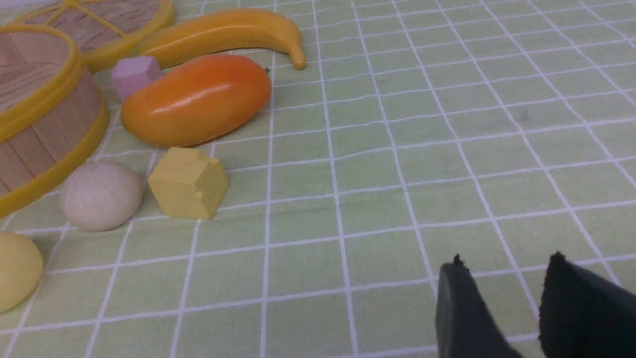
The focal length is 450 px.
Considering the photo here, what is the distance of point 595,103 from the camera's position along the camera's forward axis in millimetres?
348

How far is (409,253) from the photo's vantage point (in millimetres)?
265

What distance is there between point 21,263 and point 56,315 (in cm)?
3.7

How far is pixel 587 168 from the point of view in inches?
11.81

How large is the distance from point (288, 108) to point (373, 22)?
0.172 metres

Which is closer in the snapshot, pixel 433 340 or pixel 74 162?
pixel 433 340

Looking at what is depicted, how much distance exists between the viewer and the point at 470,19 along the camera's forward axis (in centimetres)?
46.8

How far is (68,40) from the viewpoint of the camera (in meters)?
0.390

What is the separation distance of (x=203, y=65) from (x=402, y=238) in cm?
20.3

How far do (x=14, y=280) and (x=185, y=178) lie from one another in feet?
0.359

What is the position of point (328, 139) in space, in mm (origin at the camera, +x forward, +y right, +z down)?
(351, 1, -37)

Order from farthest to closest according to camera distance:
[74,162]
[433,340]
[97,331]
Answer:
1. [74,162]
2. [97,331]
3. [433,340]

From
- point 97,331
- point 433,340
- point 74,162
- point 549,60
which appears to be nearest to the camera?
point 433,340

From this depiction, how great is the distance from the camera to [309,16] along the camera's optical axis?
520 mm

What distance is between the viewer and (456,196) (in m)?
0.294

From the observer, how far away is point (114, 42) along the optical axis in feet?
1.588

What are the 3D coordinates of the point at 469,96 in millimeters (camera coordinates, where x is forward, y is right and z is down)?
(372, 117, -74)

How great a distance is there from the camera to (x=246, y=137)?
365 millimetres

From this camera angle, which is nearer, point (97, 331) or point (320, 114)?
point (97, 331)

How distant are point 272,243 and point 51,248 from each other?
14.9cm

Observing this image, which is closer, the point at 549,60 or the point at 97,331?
the point at 97,331

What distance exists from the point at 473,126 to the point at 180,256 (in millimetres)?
230

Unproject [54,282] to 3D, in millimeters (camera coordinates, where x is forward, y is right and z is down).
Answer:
(278, -168, 58)
